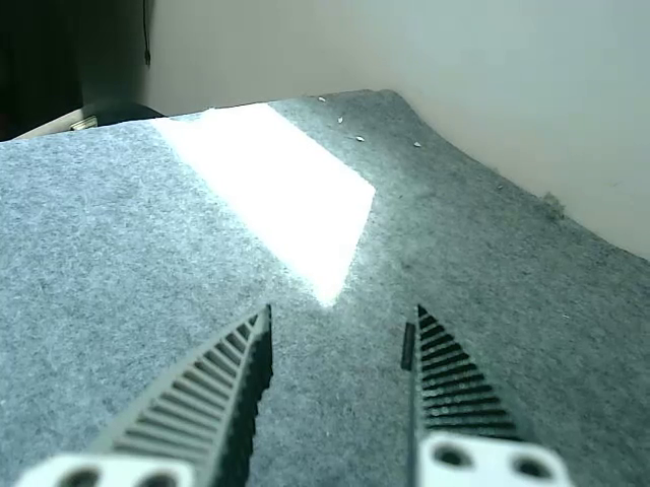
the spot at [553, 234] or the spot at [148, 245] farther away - The spot at [553, 234]
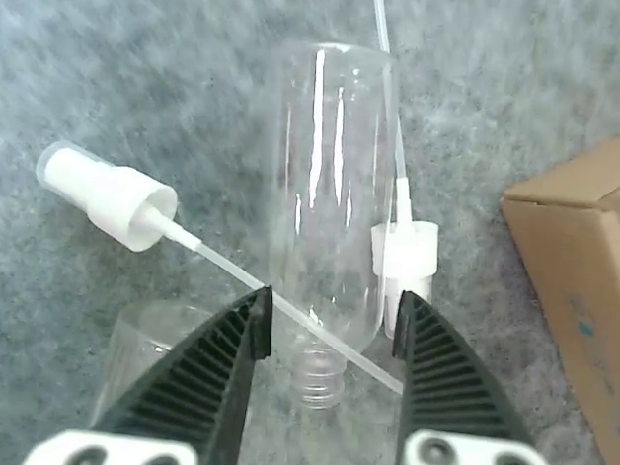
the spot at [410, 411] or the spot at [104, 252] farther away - The spot at [104, 252]
